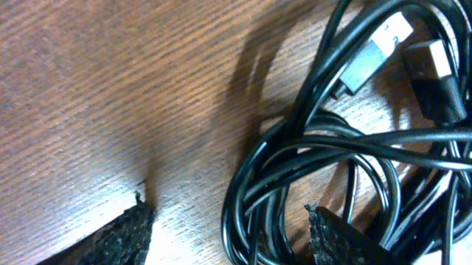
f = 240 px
Along whichever side is longest, how long is the plug at column 435, row 82? Report lengths in inches. Digits only. Answer: 1.2
